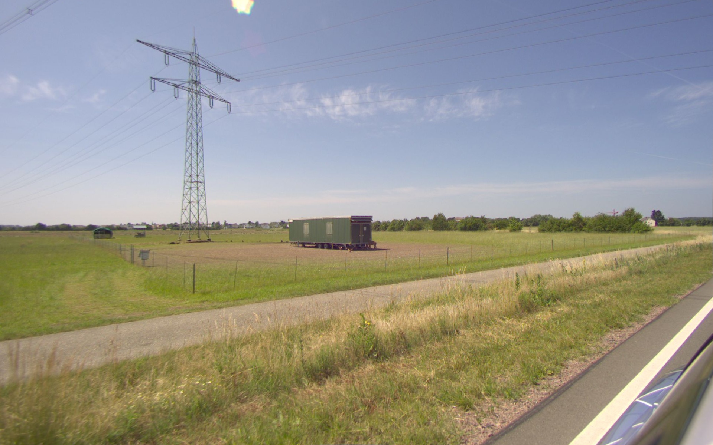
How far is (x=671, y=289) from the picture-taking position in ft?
26.3

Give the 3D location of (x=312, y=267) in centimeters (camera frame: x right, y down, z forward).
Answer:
(-216, 259, 2022)

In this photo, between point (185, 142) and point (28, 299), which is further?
point (185, 142)

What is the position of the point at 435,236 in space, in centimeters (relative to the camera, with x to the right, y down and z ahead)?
(1334, 279, 5856)

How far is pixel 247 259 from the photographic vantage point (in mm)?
26513

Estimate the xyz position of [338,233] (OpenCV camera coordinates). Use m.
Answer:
(-1.44, 1.55, 38.53)

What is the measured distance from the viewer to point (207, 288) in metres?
13.2

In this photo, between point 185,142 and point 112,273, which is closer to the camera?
point 112,273

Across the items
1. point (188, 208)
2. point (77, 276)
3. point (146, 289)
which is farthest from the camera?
point (188, 208)

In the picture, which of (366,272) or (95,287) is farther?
(366,272)

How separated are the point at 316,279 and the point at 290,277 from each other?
1.12m

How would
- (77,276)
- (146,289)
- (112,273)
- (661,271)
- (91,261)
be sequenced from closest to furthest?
(661,271), (146,289), (77,276), (112,273), (91,261)

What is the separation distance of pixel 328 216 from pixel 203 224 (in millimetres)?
30179

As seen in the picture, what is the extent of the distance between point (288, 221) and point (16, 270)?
28826 mm

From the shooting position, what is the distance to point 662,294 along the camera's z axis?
751cm

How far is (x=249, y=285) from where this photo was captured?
14107 millimetres

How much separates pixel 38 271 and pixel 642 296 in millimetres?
24637

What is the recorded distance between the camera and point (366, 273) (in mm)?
17723

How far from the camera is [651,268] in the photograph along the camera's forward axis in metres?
12.8

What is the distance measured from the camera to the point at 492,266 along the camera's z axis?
20.2 metres

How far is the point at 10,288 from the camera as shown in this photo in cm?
1377

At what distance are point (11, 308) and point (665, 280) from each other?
1772 centimetres

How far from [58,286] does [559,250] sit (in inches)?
1348
